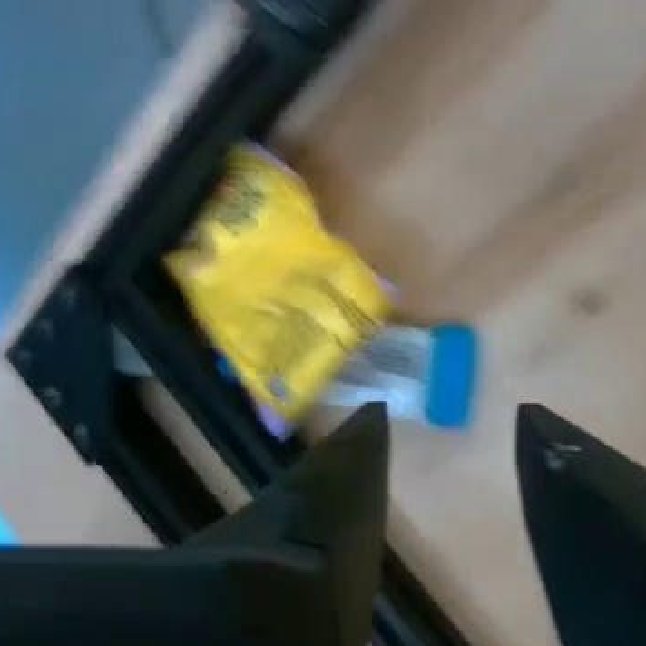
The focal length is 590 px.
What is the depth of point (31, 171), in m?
1.393
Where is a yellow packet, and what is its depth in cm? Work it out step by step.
Pixel: (274, 298)
Edges: (207, 200), (341, 370)
Size in pixels = √((341 - 207)² + (370 - 200)²) = 216 px
Actual size ≈ 7.6 cm
Depth = focal length · actual size / size in pixels = 590 · 7.6 / 216 = 20.8 cm
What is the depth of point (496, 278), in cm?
18.5
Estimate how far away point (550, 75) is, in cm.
16.6
